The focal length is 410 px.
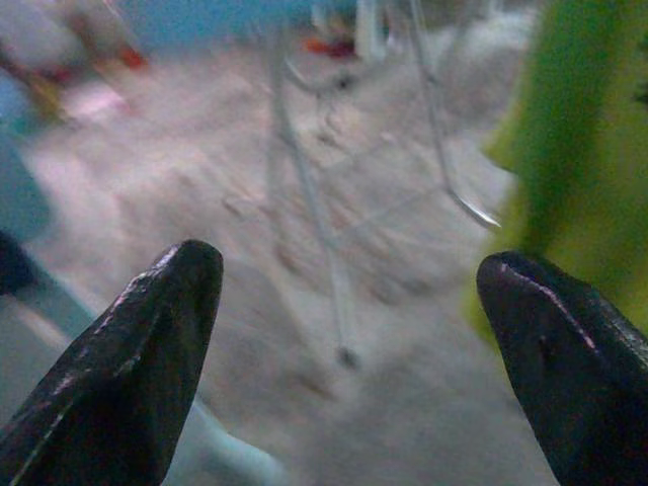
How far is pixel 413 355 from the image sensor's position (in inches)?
33.85

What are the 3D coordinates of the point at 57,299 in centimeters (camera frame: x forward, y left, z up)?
(58.6, 39.0, -8.2)

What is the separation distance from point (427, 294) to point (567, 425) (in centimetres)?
90.4

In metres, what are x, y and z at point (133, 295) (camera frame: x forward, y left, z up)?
(0.071, 0.034, -0.009)

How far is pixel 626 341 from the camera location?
0.06 m

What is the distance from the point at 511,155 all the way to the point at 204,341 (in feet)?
1.33

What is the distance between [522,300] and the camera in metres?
0.08

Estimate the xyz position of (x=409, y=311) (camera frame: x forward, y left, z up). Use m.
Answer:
(0.921, -0.184, -0.155)

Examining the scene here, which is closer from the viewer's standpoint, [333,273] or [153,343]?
[153,343]

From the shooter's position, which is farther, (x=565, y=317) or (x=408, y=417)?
(x=408, y=417)

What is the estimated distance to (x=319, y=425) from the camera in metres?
0.80

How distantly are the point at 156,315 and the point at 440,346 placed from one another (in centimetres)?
87.0

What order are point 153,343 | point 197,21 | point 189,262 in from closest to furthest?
point 153,343
point 189,262
point 197,21

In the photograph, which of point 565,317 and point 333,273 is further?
point 333,273

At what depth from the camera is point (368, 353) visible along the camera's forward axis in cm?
87.0

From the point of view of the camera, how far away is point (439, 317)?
35.64 inches

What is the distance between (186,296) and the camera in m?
0.08

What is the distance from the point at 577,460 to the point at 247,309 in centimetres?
93.9

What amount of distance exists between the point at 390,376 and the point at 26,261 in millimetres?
676

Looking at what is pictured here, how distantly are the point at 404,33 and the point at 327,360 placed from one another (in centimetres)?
73.6

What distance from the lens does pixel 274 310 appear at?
0.96 m

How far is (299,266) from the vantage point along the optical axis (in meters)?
1.03

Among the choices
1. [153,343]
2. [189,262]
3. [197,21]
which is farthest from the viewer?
[197,21]
